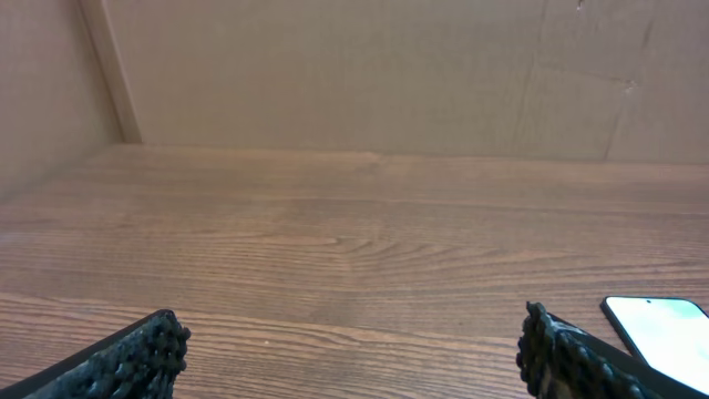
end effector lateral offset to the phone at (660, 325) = 9.7 inches to the right.
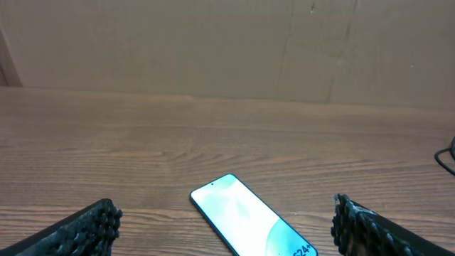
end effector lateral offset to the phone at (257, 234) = 1.3 inches to the right.
